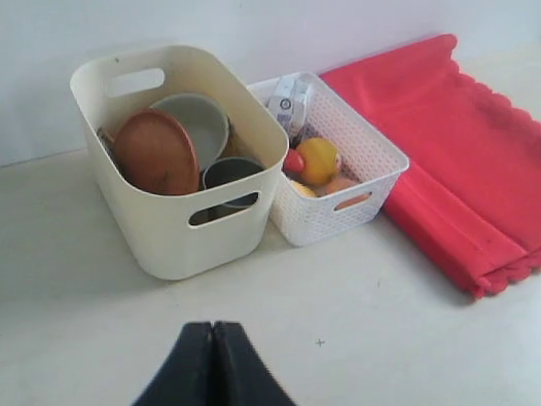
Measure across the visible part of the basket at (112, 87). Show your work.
Actual size ≈ 27.4 cm
Opposite edges: (159, 47), (222, 263)
Size in pixels = √((222 − 159)² + (263 − 47)²) = 225 px
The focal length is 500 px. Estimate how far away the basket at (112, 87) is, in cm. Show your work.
Distance = focal length × actual size / size in pixels = 500 × 27.4 / 225 = 60.9 cm
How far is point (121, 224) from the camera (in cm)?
57.2
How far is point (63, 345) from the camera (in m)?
0.50
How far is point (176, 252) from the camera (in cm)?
51.1
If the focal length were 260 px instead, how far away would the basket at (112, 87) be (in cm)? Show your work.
Distance = focal length × actual size / size in pixels = 260 × 27.4 / 225 = 31.7 cm
